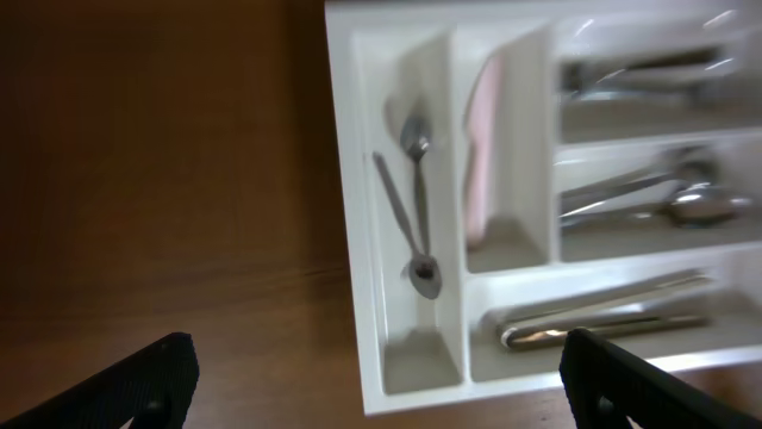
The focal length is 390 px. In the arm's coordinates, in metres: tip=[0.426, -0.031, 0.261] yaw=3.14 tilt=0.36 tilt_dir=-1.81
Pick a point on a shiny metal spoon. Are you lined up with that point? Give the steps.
Shiny metal spoon: at (417, 130)
Where the gripper would land: (357, 225)
Offset right in the image: about 0.055 m
Offset up in the image: about 0.082 m
Image right, in the arm's axes = (cos(yaw), sin(yaw)) = (cos(3.14), sin(3.14)) = (-1.000, 0.002)
Image up, in the arm's axes = (-sin(yaw), cos(yaw)) = (-0.002, -1.000)
Move = offset right * image right + offset up * image up = 0.055 * (-1.000, 0.002) + 0.082 * (-0.002, -1.000) = (-0.055, -0.082) m
New position = tip + move = (0.426, -0.031) + (-0.055, -0.082) = (0.371, -0.113) m
Distance to move = sqrt((-0.055)^2 + (-0.082)^2) = 0.099 m
Lined up (within 0.02 m)? 0.099 >= 0.02, so no
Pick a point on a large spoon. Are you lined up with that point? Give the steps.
Large spoon: at (424, 274)
Where the gripper would land: (357, 225)
Offset right in the image: about 0.065 m
Offset up in the image: about -0.052 m
Image right, in the arm's axes = (cos(yaw), sin(yaw)) = (cos(3.14), sin(3.14)) = (-1.000, 0.002)
Image up, in the arm's axes = (-sin(yaw), cos(yaw)) = (-0.002, -1.000)
Move = offset right * image right + offset up * image up = 0.065 * (-1.000, 0.002) + (-0.052) * (-0.002, -1.000) = (-0.065, 0.052) m
New position = tip + move = (0.426, -0.031) + (-0.065, 0.052) = (0.361, 0.021) m
Distance to move = sqrt((-0.065)^2 + 0.052^2) = 0.083 m
Lined up (within 0.02 m)? 0.083 >= 0.02, so no
